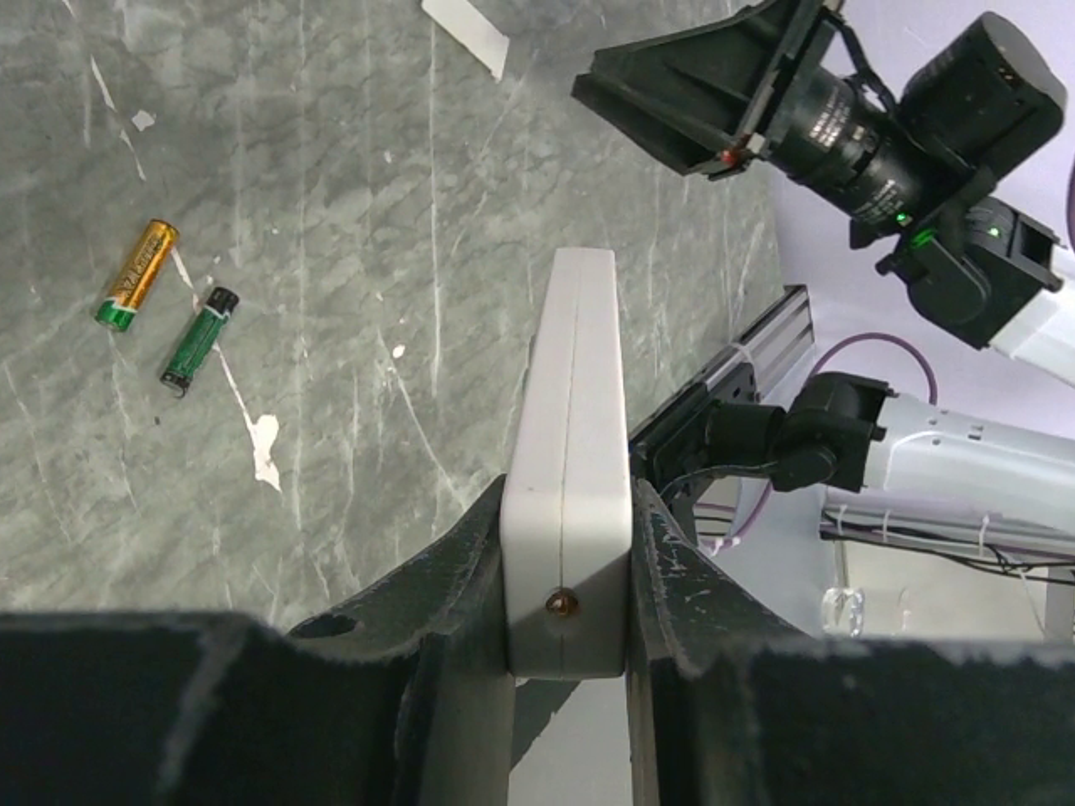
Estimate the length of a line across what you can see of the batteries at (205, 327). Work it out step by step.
True size ≈ 4.3 cm
Endpoints: (171, 385), (228, 291)
Size in pixels = sqrt((228 - 171)^2 + (385 - 291)^2) = 110 px
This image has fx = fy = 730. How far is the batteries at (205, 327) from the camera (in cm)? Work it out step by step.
Distance = focal length * true size / size in pixels = 730 * 4.3 / 110 = 28.5 cm
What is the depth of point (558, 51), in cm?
45.8
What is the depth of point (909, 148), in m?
0.40
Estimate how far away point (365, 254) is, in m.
0.34
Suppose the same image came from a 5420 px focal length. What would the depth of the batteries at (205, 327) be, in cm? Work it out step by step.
Distance = focal length * true size / size in pixels = 5420 * 4.3 / 110 = 211.9 cm
